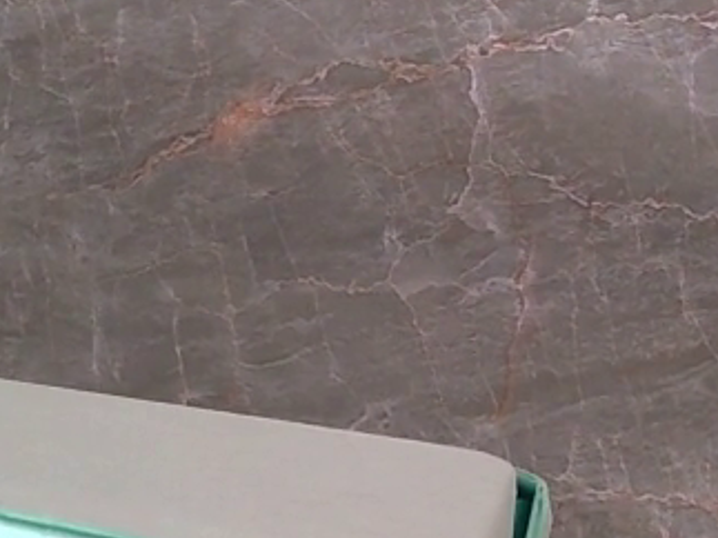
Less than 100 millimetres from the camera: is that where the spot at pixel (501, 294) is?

no

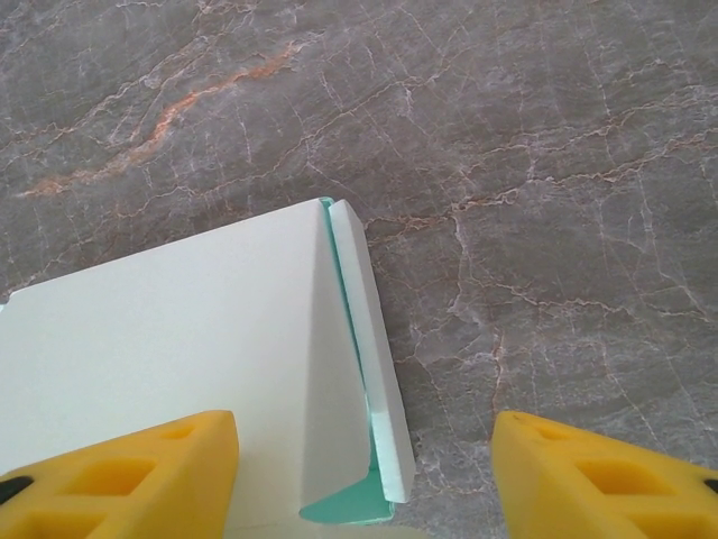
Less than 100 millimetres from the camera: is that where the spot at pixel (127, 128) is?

no

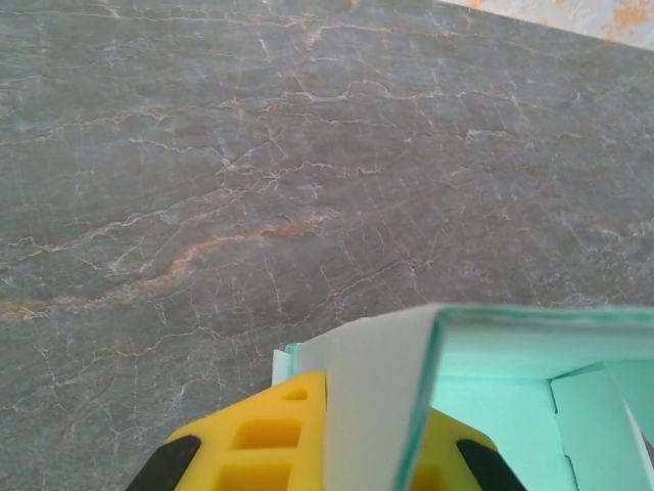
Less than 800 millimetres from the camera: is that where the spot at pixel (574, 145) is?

yes

